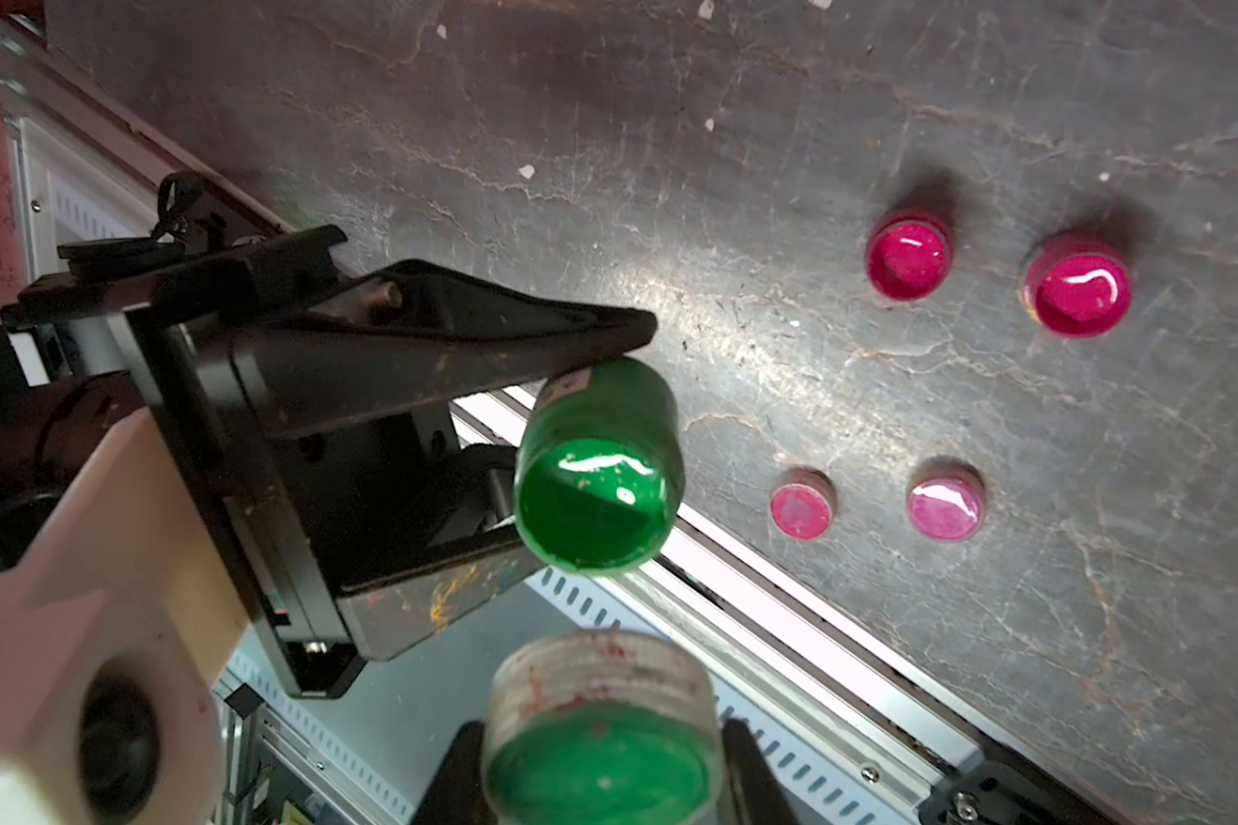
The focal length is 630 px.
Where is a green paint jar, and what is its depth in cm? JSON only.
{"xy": [596, 488], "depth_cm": 11.3}
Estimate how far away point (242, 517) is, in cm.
13.8
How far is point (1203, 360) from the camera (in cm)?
24.5
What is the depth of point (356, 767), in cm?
65.9
